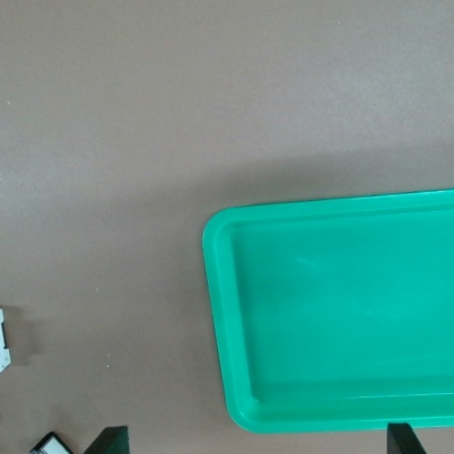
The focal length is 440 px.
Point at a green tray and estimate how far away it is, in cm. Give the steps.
Position in the image: (375, 305)
Edge pixels: (367, 196), (385, 426)
Size in pixels = √((385 - 367)² + (426 - 196)²) = 231 px
True size ≈ 25.8 cm
Distance = focal length × true size / size in pixels = 440 × 25.8 / 231 = 49.1 cm
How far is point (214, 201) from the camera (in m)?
0.46
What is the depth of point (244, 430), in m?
0.54
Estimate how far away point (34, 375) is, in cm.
54.3
